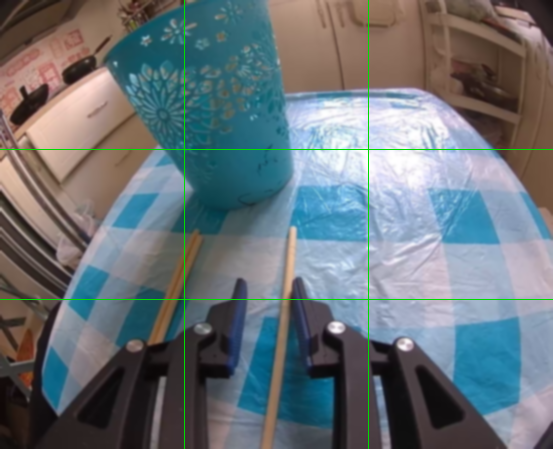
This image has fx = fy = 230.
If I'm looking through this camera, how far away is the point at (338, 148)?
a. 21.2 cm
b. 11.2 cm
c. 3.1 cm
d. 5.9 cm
a.
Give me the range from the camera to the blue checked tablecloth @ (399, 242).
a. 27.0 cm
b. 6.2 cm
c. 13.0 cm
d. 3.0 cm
c.
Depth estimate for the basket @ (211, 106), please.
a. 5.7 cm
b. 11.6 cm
b.
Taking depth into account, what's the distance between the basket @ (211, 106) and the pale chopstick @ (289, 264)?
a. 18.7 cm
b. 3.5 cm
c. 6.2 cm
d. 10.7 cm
d.
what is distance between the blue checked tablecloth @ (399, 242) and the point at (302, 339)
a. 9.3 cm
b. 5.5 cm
a.
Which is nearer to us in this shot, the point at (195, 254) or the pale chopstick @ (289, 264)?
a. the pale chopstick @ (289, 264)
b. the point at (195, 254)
a.
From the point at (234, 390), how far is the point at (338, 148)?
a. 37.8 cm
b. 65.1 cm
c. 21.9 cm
c.
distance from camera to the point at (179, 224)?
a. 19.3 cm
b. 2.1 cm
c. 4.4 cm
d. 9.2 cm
a.
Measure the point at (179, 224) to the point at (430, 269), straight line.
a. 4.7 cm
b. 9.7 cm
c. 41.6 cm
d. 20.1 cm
d.
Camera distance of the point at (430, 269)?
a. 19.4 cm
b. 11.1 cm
b.
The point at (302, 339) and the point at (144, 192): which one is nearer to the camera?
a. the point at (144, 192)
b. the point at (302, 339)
b.
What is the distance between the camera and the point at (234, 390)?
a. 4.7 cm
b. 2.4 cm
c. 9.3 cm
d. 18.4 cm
c.
